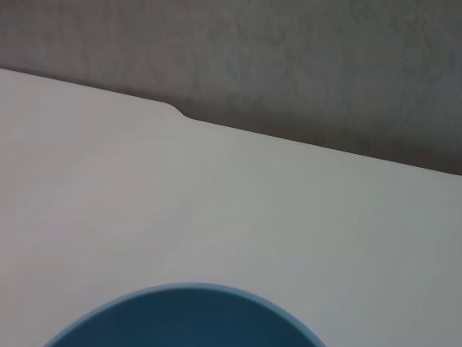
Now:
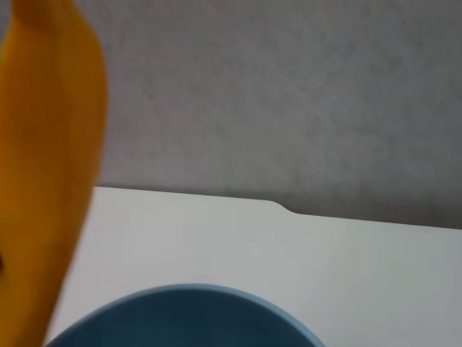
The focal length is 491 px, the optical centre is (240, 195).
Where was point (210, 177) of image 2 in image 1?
[108, 71]
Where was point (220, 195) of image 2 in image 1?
[118, 93]
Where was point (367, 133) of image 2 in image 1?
[267, 44]
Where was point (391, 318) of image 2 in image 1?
[255, 216]
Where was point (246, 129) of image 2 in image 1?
[148, 21]
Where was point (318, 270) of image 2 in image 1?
[199, 170]
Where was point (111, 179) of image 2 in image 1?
[1, 60]
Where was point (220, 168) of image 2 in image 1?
[119, 62]
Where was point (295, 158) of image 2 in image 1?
[196, 61]
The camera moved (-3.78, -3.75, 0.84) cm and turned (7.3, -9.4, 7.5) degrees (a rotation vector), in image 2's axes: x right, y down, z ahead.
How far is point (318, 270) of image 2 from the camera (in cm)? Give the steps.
Match in image 1: (199, 170)
Lens distortion: small
Without the rotation = (199, 170) rotated by (-7.3, 9.4, -7.5) degrees = (281, 233)
Disparity in x = 281 − 318 = -37 px
Pixels from centre = 281 − 240 = 41 px
Depth = (focal length × move right − pixels from centre × move ahead) ÷ disparity = (491 × (-3.78) − 41 × 0.84) ÷ (-37) = (-1855.98 − 34.44) ÷ (-37) = -1890.42 ÷ (-37) = 51.1 cm
